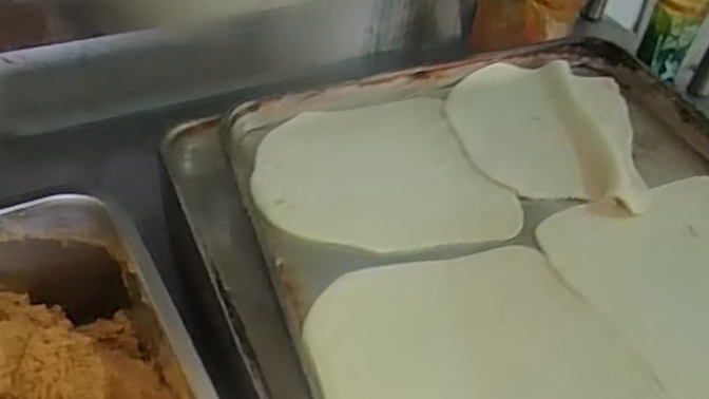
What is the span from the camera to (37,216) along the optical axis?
21.00 inches

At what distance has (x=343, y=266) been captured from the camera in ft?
1.587

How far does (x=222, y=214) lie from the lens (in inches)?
21.60

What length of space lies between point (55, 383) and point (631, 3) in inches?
46.14

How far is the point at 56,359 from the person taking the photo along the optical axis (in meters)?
0.474

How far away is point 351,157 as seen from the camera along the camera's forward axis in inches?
22.14

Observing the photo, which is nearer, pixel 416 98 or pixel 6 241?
pixel 6 241

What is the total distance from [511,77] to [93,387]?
444mm

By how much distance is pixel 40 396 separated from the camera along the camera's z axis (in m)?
0.470

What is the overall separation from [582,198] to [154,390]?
358 mm

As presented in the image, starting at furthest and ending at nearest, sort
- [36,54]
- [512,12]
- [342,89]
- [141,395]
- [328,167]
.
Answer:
[512,12]
[36,54]
[342,89]
[328,167]
[141,395]

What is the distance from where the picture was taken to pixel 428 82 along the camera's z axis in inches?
24.99

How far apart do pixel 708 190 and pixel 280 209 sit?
33.7cm

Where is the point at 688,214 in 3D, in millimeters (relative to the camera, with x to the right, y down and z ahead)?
(258, 12, 522)

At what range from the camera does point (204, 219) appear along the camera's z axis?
0.537 meters

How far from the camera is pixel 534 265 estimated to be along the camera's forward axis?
18.85 inches

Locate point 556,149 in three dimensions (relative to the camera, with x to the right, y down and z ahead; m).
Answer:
(0.171, -0.042, 0.573)

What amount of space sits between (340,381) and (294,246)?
12.1 cm

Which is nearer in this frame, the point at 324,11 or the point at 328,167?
the point at 328,167

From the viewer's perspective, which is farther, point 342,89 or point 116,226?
point 342,89

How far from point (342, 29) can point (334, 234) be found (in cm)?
51.1

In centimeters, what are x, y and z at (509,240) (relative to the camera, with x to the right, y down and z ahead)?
(11.5, 3.0, 50.4)

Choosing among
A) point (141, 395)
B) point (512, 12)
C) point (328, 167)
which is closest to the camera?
point (141, 395)
